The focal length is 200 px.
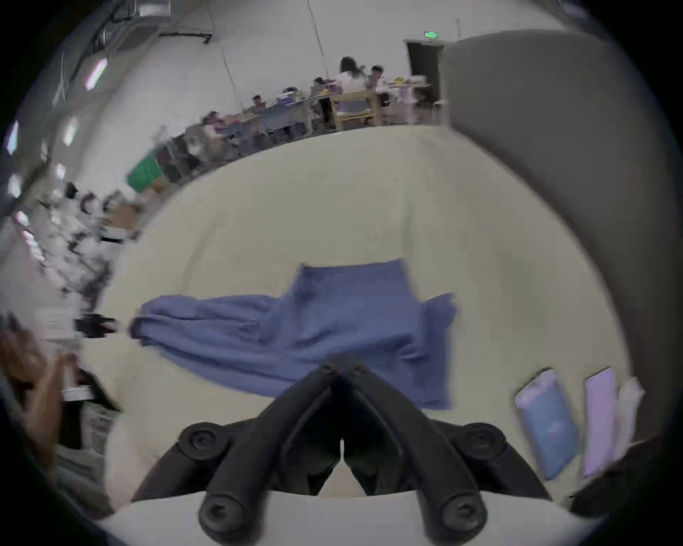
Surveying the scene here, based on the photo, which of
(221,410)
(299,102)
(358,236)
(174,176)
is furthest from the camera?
(174,176)

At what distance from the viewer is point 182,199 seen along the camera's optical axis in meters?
0.993

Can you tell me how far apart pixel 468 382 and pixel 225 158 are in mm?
4457

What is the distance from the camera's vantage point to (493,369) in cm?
18.6

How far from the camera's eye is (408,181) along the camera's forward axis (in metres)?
0.479

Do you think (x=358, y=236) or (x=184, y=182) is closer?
(x=358, y=236)

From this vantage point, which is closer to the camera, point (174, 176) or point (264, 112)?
point (264, 112)

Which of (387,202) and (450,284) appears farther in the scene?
(387,202)

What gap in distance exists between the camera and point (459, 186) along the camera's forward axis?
16.92 inches

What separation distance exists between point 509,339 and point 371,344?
19.2 cm

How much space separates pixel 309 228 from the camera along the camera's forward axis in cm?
42.6

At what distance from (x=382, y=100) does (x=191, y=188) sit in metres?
3.688

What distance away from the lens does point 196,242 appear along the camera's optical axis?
1.735ft

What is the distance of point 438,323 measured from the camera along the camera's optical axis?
9.58 inches

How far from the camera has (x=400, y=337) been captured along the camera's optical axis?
0.784 feet

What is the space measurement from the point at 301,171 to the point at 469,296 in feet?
2.156

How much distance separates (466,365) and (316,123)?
4459mm

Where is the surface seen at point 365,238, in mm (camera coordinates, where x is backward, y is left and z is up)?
(-372, -44, 65)

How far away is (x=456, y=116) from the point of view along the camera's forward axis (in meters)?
0.706

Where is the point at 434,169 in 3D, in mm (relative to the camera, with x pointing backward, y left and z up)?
(-501, -272, 302)

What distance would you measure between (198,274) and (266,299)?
0.257 metres

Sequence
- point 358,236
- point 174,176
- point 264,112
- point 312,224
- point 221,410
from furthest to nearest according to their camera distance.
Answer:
point 174,176, point 264,112, point 312,224, point 358,236, point 221,410

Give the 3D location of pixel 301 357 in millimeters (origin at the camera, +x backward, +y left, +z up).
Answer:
(-254, 54, -113)
